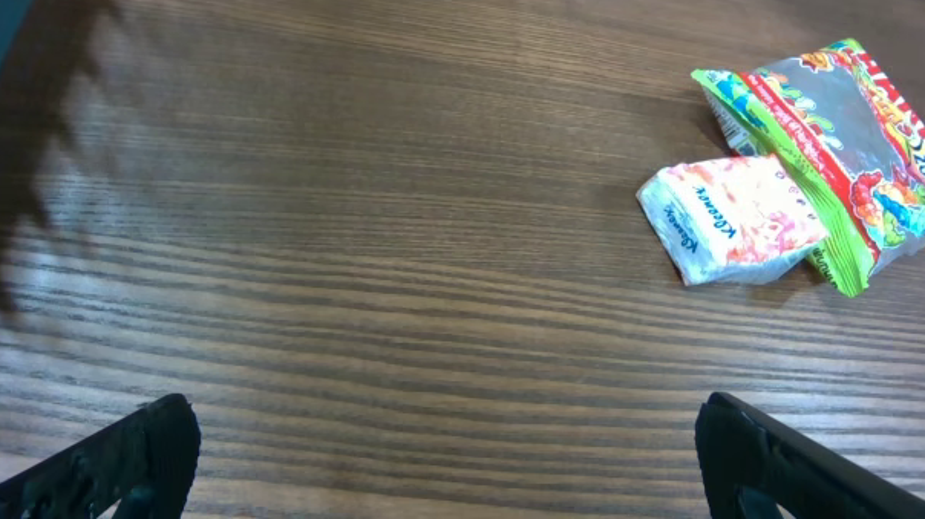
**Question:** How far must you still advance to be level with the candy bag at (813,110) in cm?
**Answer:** 18.7

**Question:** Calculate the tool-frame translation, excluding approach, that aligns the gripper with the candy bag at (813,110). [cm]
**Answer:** right by 18.5, up by 2.3

